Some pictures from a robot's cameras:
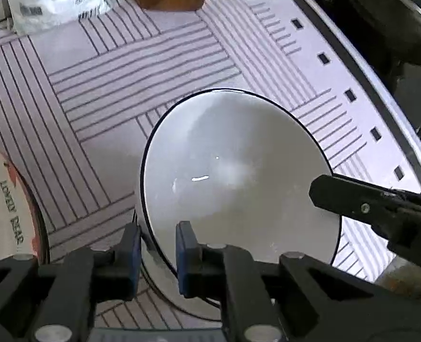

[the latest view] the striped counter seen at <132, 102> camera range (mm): 313
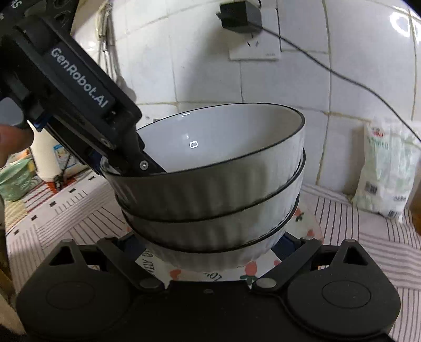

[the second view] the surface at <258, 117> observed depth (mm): 118
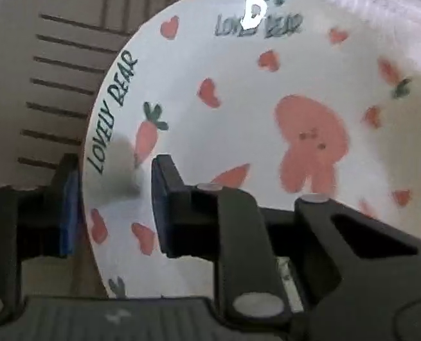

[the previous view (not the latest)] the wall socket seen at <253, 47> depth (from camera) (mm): 243
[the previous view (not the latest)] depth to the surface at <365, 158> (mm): 208
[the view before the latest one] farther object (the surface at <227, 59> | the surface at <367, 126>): surface at <227, 59>
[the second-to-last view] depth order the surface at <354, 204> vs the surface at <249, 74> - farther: surface at <249, 74>
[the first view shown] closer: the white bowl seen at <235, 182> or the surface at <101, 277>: surface at <101, 277>
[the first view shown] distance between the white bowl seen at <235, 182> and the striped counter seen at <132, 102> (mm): 161
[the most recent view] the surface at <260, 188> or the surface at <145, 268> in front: surface at <145, 268>
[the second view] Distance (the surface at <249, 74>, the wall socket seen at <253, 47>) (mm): 48
